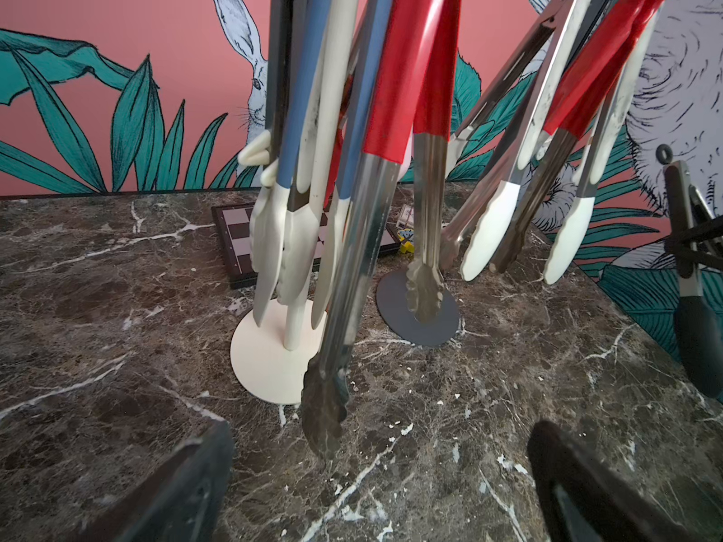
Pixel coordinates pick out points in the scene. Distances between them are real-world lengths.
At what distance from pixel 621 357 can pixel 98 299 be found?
794mm

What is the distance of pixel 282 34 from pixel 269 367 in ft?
1.044

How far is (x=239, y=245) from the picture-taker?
0.449m

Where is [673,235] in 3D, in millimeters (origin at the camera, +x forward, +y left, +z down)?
(310, -337, -36)

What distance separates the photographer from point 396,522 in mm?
303

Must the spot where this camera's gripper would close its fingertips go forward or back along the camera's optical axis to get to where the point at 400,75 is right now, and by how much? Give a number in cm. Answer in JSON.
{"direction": "forward", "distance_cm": 3.0}

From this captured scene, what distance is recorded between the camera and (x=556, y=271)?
0.308m

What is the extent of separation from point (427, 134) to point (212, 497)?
18.0 cm

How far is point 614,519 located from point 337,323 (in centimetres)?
12.6

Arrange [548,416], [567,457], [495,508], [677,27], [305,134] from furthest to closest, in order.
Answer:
[677,27] → [548,416] → [495,508] → [305,134] → [567,457]

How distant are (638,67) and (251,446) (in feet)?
1.524

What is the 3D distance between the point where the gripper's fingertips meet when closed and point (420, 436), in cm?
30.3

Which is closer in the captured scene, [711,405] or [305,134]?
[305,134]

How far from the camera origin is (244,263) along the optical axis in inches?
16.94

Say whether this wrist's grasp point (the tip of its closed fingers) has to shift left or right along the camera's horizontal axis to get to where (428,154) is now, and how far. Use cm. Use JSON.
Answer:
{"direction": "right", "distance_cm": 3.6}

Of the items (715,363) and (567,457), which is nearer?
(567,457)

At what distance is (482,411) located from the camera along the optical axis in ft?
1.302

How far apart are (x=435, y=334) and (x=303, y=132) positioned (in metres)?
0.366

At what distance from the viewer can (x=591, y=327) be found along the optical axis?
551 mm

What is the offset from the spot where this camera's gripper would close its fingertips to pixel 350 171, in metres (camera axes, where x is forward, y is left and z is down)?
(0.059, 0.010, -0.096)

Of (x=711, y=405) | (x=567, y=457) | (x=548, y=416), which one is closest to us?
(x=567, y=457)

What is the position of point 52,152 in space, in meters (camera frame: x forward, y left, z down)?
(0.459, 0.448, -0.162)

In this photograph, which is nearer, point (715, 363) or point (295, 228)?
point (295, 228)

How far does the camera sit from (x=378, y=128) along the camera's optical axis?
135 millimetres

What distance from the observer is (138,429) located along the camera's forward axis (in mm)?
309

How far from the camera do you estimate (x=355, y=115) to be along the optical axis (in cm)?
14.0

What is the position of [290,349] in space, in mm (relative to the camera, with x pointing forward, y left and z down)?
(387, 88, 91)
